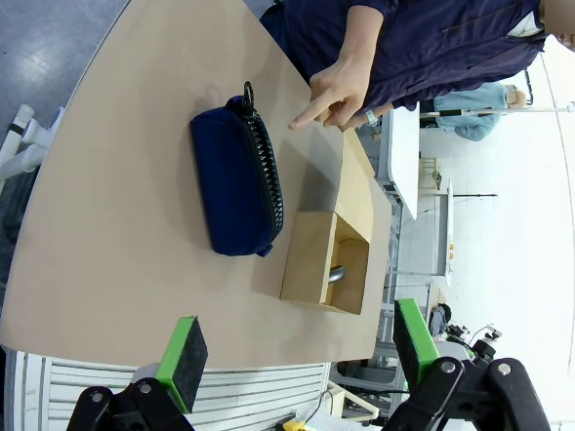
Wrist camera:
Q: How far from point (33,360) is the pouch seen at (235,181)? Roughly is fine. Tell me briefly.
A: ~39 cm
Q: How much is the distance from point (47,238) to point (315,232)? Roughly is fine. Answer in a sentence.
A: The distance is about 48 cm.
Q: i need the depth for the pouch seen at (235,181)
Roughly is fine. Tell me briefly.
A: 46 cm or so.
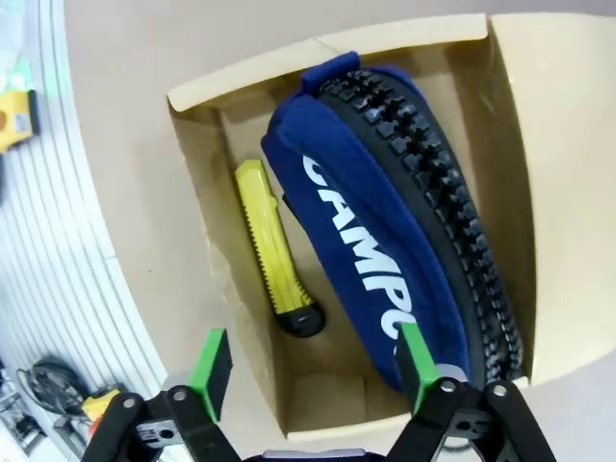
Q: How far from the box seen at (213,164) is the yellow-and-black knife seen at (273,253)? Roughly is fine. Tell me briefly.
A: ~9 cm
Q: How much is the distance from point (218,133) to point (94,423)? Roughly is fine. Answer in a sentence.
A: The distance is about 50 cm.
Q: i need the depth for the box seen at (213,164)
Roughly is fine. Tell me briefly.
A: 22 cm or so.
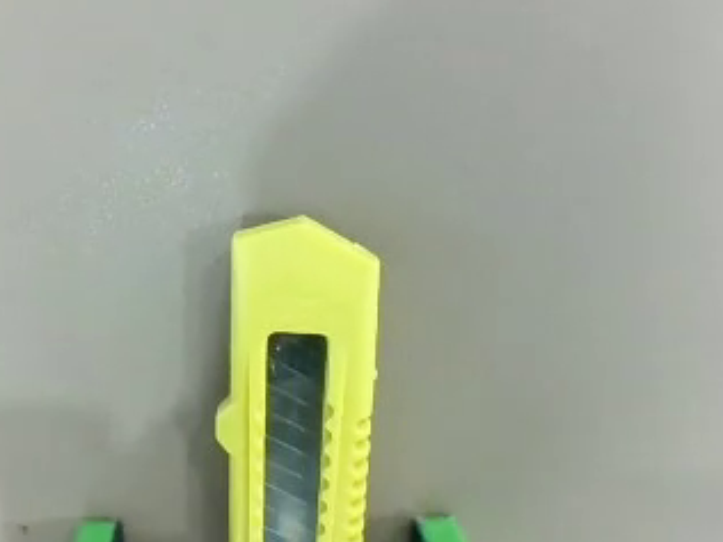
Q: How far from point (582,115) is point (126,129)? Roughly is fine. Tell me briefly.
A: ~7 cm
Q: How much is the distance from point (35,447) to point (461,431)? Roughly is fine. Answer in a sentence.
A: The distance is about 8 cm.
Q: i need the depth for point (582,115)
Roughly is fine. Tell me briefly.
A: 13 cm or so.
